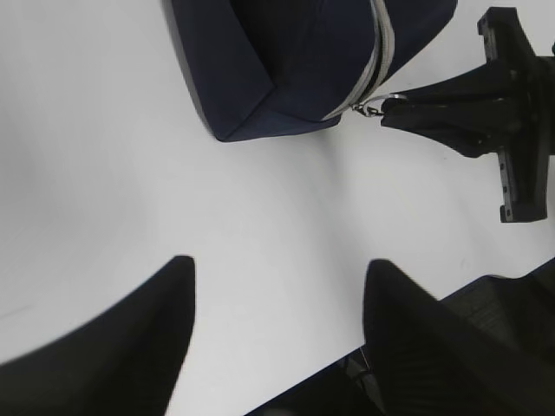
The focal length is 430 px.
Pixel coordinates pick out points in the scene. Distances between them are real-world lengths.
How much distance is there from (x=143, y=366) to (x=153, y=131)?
353 mm

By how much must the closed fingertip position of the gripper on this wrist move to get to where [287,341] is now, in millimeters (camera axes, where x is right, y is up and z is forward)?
(7, -108, 286)

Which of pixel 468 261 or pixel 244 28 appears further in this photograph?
pixel 468 261

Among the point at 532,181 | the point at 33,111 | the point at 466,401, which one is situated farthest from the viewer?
the point at 33,111

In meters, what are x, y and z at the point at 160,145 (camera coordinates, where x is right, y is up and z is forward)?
(-0.111, 0.046, 0.405)

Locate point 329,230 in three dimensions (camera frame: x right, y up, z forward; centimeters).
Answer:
(5.4, -3.8, 44.4)

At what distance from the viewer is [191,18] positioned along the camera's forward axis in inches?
14.45

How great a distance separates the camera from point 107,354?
0.226ft

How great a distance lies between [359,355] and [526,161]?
257 millimetres

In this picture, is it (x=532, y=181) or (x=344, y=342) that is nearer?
(x=532, y=181)

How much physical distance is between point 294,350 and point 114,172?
0.235 meters

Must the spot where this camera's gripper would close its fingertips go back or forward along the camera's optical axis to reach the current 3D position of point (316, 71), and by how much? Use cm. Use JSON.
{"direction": "forward", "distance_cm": 12.9}

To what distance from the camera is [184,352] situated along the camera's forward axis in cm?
10.8

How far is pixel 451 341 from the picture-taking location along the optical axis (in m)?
0.077

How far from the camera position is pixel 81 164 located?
37.9 centimetres

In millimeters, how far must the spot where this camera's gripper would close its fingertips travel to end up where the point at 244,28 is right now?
221

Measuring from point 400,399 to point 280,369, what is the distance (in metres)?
0.329

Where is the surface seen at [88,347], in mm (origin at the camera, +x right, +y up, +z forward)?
(-31, -25, 71)

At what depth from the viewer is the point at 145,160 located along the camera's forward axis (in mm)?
397

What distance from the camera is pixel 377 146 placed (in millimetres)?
485

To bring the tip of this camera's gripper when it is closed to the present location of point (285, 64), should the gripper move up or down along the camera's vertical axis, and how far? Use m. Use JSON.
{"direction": "up", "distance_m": 0.108}

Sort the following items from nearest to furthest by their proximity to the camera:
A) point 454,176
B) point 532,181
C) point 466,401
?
1. point 466,401
2. point 532,181
3. point 454,176

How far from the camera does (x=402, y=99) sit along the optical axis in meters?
0.297

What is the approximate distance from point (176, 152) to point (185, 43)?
0.103 meters

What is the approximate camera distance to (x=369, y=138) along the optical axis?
1.587 feet

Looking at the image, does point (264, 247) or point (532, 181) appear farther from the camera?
point (264, 247)
